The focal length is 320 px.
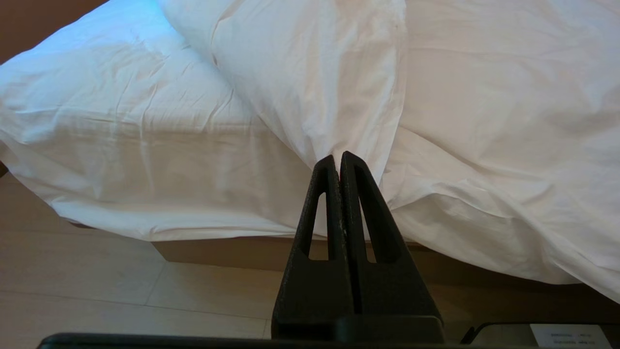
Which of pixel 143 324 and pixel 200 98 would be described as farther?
pixel 143 324

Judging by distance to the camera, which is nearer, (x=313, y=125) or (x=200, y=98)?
(x=313, y=125)

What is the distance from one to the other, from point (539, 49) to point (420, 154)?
26.6 cm

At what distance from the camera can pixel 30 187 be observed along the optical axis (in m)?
0.639

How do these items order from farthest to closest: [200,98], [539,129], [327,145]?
[200,98]
[539,129]
[327,145]

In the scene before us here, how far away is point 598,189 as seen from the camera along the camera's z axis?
31.8 cm

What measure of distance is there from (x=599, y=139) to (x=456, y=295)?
528mm

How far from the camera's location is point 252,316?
2.552 feet

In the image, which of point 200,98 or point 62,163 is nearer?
point 200,98

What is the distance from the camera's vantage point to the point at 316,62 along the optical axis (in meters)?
0.319

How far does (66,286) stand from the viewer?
0.887 m

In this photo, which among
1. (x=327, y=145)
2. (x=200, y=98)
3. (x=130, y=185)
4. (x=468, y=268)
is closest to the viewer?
(x=327, y=145)

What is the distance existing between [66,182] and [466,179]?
2.233 feet

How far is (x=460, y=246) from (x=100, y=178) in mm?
590

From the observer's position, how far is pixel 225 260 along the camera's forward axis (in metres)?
0.838

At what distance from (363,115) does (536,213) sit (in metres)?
0.198

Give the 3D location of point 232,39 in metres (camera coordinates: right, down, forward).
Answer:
(-0.092, -0.169, 0.383)

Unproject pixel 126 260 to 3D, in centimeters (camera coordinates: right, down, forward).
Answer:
(-52.8, 23.1, 91.6)

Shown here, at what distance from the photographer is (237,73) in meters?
0.372

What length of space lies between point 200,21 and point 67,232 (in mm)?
914

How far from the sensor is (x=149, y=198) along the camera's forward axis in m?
0.582

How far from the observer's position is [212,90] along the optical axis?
45.5 centimetres

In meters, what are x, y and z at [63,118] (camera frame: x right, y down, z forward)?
(-0.390, -0.097, 0.502)
